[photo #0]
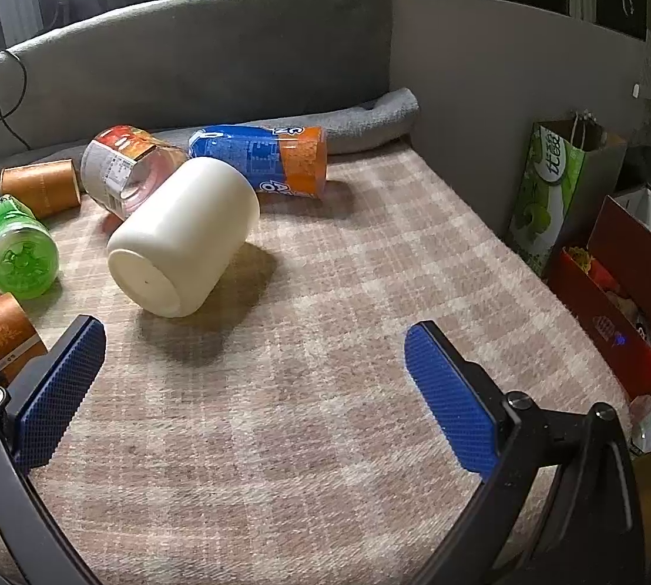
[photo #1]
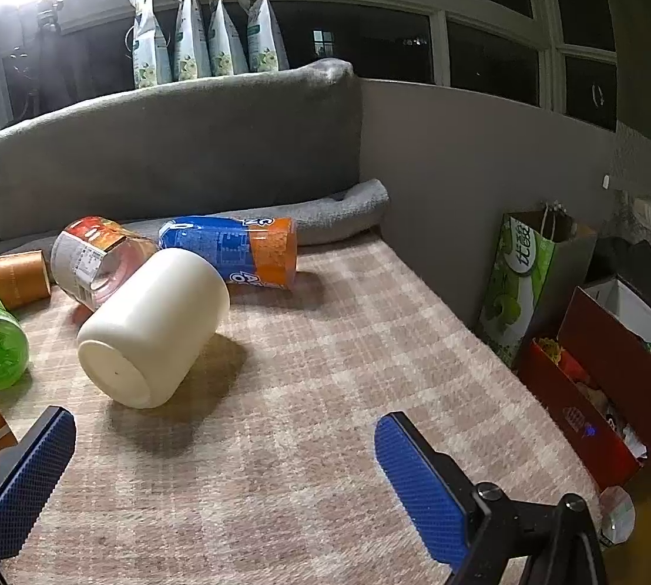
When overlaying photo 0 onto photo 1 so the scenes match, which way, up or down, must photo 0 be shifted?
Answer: down
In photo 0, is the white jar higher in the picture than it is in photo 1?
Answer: yes
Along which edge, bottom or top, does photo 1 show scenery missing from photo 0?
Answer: top
